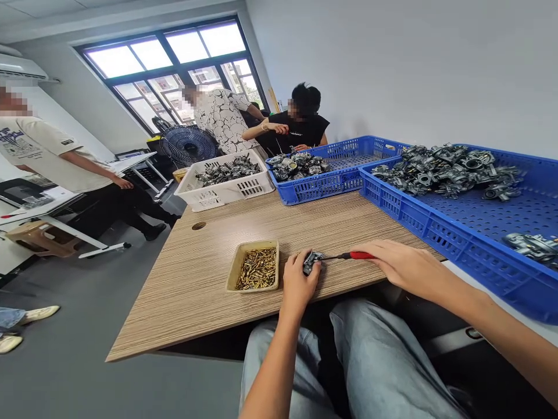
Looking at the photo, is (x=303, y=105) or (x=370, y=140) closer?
(x=370, y=140)

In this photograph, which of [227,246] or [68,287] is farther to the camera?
[68,287]

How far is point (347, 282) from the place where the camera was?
16.15 inches

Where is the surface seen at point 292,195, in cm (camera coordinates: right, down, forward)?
(5.5, -7.2, 72.4)

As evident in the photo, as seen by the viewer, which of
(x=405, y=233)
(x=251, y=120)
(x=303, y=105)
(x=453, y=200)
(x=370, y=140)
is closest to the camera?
(x=405, y=233)

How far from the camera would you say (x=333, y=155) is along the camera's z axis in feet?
3.450

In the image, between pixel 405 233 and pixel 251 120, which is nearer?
pixel 405 233

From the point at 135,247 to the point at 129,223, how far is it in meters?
0.427

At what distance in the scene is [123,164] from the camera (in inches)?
121.78

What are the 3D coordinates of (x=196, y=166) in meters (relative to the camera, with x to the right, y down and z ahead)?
(-0.543, -0.375, 1.271)

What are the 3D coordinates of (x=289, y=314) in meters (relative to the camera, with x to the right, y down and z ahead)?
(0.022, 0.263, 0.349)

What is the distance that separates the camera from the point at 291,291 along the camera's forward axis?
1.261 ft

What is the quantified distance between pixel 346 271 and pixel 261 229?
0.349 meters

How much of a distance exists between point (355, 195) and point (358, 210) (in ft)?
0.347

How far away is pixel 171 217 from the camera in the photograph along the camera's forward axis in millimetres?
2169

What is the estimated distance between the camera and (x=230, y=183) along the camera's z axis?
823mm

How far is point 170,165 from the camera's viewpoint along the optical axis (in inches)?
172.61

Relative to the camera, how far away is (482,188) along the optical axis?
547mm

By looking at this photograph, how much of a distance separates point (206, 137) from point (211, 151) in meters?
0.185

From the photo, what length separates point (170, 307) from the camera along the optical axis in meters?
0.488

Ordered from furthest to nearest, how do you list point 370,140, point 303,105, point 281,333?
point 303,105 > point 370,140 > point 281,333

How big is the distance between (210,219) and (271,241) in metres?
0.384

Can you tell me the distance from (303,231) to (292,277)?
0.232m
